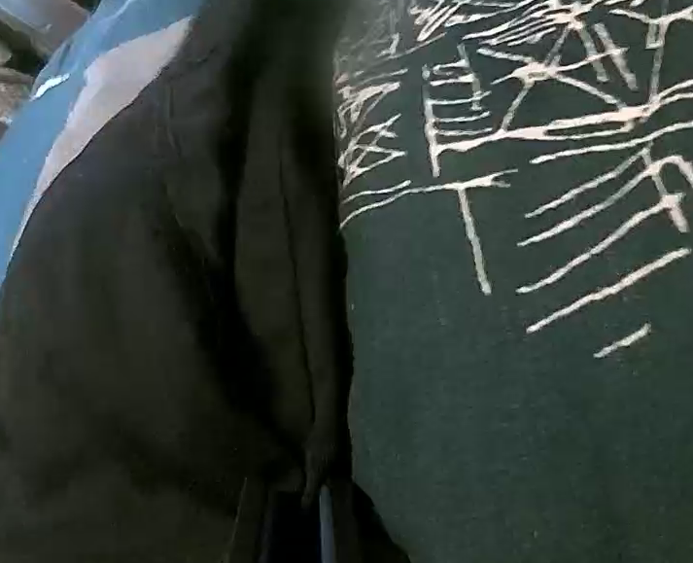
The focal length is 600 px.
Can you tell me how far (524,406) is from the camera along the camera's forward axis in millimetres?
86

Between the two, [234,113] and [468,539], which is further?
[234,113]

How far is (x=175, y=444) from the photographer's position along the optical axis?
129 millimetres

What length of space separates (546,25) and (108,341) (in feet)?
0.440

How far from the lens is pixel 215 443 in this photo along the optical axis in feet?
0.415

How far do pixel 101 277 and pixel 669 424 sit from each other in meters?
0.150

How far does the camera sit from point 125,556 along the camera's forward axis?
0.391ft

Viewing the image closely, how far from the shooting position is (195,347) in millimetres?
138

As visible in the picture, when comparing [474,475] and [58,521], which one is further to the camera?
[58,521]

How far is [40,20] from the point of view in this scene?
2.033m

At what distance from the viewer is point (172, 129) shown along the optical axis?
0.189m

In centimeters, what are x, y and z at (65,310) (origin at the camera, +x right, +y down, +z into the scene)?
(-8.3, 0.7, 16.5)

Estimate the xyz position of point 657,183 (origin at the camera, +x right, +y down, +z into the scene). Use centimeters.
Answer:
(4.8, -1.6, 8.3)

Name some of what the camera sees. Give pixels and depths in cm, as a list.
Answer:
- dark printed shirt (656, 280): 7.7 cm

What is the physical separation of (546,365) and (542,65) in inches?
2.64

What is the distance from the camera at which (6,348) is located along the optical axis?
173mm

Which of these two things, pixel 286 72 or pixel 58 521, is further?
pixel 286 72
